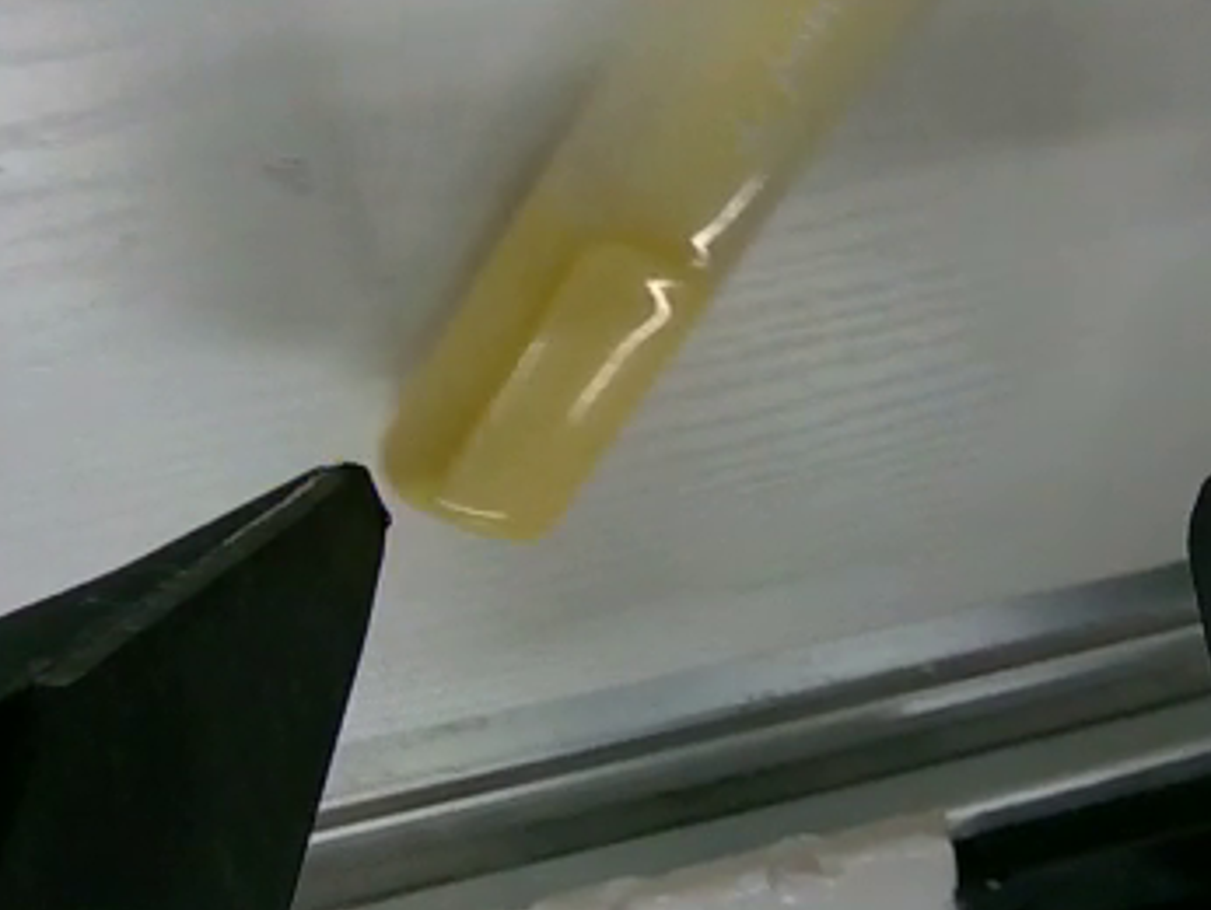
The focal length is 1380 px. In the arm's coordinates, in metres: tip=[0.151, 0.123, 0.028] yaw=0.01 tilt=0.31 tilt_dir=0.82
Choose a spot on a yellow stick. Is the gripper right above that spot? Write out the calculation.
Yellow stick: at (775, 36)
Where the gripper would land: (739, 370)
Error right in the image: about 0.005 m
Error up in the image: about 0.045 m
Image right, in the arm's axes = (cos(yaw), sin(yaw)) = (cos(0.01), sin(0.01)) = (1.000, 0.010)
Image up, in the arm's axes = (-sin(yaw), cos(yaw)) = (-0.010, 1.000)
Move = error right * image right + error up * image up = 0.005 * (1.000, 0.010) + 0.045 * (-0.010, 1.000) = (0.005, 0.045) m
New position = tip + move = (0.151, 0.123) + (0.005, 0.045) = (0.156, 0.168) m
Length of the move = sqrt(0.005^2 + 0.045^2) = 0.045 m
Lined up (within 0.02 m)? 0.045 >= 0.02, so no
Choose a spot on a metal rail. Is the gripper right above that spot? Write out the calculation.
Metal rail: at (1072, 666)
Where the gripper would land: (739, 370)
Error right in the image: about 0.052 m
Error up in the image: about -0.074 m
Image right, in the arm's axes = (cos(yaw), sin(yaw)) = (cos(0.01), sin(0.01)) = (1.000, 0.010)
Image up, in the arm's axes = (-sin(yaw), cos(yaw)) = (-0.010, 1.000)
Move = error right * image right + error up * image up = 0.052 * (1.000, 0.010) + (-0.074) * (-0.010, 1.000) = (0.053, -0.073) m
New position = tip + move = (0.151, 0.123) + (0.053, -0.073) = (0.204, 0.050) m
Length of the move = sqrt(0.053^2 + (-0.073)^2) = 0.090 m
Lined up (within 0.02 m)? 0.090 >= 0.02, so no
